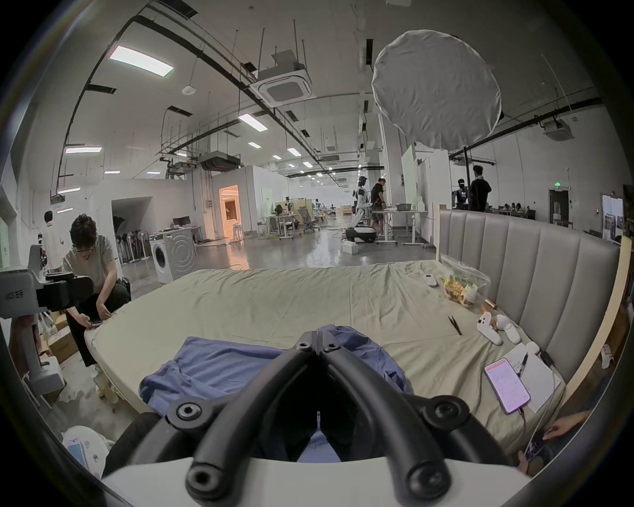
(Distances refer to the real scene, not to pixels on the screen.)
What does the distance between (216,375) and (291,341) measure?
0.25m

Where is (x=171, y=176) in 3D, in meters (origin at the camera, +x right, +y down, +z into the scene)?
(-6.098, -3.247, 5.842)

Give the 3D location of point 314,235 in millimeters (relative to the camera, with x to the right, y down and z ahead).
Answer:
(-84, -564, 5806)

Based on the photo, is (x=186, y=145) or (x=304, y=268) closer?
(x=304, y=268)

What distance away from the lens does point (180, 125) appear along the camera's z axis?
485.0 cm

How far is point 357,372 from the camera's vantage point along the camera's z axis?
0.07 m

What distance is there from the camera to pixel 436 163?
2496 millimetres

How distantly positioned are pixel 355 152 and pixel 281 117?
347.1 centimetres

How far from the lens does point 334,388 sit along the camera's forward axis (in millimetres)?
75

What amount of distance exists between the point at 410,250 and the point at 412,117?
2696 millimetres

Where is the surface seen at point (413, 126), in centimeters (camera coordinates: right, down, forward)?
(65.8, -86.3, 97.3)

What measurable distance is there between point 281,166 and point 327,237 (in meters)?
4.21

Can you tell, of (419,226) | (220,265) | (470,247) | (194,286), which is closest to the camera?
(470,247)

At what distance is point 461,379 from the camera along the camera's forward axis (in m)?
0.29

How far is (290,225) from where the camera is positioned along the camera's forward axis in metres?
6.72

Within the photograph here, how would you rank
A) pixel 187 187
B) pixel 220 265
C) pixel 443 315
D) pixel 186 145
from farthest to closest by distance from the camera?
pixel 187 187, pixel 186 145, pixel 220 265, pixel 443 315

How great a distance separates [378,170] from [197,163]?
7.33 metres

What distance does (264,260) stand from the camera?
3525 millimetres

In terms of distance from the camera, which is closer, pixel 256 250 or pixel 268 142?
pixel 256 250

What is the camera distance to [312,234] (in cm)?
610.3

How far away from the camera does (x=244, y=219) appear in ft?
23.36

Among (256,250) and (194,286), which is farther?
(256,250)

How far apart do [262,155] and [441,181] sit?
703.9cm
